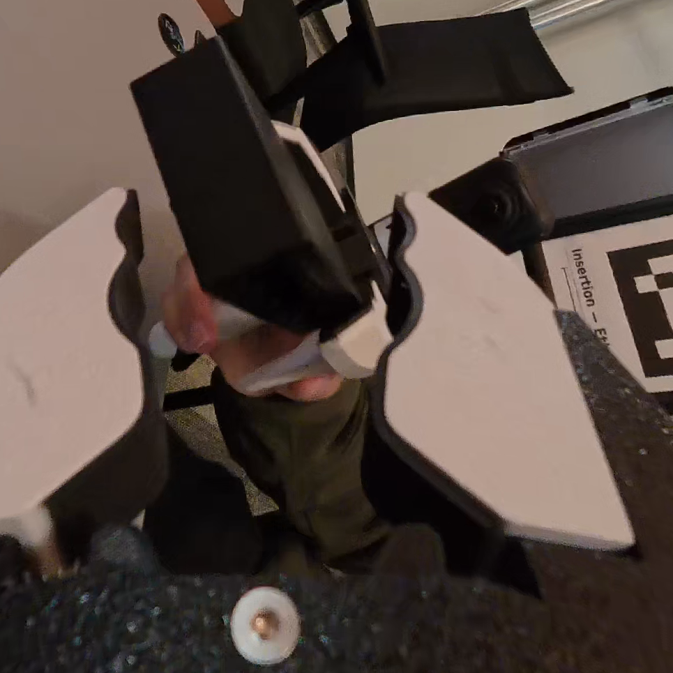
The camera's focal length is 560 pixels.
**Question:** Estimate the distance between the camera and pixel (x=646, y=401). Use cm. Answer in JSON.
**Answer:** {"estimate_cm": 8.3}

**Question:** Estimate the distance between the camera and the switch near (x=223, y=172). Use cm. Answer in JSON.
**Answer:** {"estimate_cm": 11.1}

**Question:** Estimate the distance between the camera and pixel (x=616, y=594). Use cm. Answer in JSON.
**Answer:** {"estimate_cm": 6.4}

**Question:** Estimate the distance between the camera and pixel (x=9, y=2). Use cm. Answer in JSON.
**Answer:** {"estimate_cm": 24.4}

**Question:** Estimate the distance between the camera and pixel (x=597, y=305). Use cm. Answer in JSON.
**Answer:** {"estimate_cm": 70.0}

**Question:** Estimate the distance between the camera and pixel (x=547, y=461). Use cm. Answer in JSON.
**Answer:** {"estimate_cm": 7.4}

